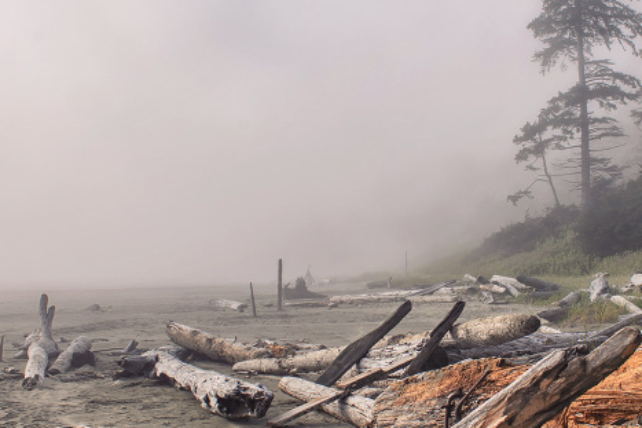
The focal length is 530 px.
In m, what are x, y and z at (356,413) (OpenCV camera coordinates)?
(0.51, 2.63, 6.82)

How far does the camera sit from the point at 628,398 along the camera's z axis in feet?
12.2

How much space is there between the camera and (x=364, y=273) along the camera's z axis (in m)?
57.3

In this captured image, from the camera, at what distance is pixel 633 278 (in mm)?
15868

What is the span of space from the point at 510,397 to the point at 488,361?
1104 millimetres

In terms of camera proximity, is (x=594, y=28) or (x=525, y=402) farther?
(x=594, y=28)

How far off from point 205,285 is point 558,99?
34.1 metres

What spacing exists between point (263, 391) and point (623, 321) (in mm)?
7196

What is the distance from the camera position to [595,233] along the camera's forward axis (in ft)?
79.0

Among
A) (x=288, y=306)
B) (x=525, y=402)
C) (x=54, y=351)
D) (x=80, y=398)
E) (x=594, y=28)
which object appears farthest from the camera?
(x=594, y=28)

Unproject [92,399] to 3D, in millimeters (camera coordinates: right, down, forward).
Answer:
(-3707, 3139, 9373)

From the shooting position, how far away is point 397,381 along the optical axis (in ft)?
16.1

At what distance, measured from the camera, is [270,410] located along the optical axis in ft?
27.6

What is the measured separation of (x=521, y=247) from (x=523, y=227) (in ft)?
5.95

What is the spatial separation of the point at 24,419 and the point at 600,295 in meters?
13.7

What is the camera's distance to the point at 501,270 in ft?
88.2

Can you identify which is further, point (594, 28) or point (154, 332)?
point (594, 28)

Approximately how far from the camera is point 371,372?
7246 mm

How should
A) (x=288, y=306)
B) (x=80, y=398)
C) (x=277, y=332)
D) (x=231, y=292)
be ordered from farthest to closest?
(x=231, y=292) → (x=288, y=306) → (x=277, y=332) → (x=80, y=398)

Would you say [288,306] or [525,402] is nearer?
[525,402]

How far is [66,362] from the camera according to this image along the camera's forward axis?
1184cm

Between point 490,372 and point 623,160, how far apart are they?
65.7m

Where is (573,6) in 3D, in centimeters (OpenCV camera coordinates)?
(1630, -1321, 3242)
